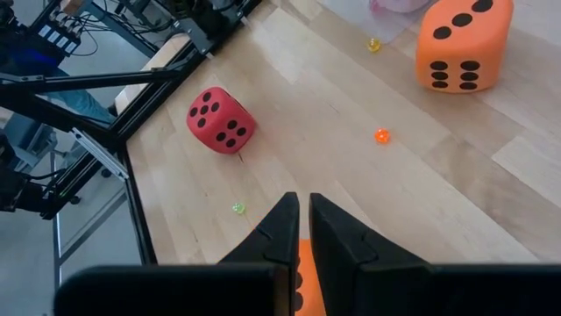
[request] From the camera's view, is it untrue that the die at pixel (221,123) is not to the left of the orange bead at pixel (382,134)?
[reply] yes
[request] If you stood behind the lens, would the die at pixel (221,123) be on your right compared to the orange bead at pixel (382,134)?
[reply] no
